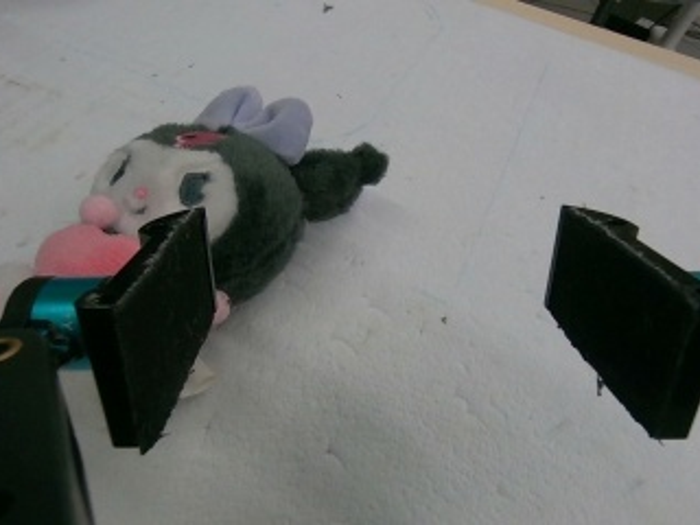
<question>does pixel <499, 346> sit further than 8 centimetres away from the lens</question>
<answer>Yes</answer>
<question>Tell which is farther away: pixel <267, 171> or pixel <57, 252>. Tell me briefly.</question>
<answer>Probably pixel <267, 171>.</answer>
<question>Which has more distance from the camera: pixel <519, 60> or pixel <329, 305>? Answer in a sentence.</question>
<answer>Pixel <519, 60> is further away.</answer>
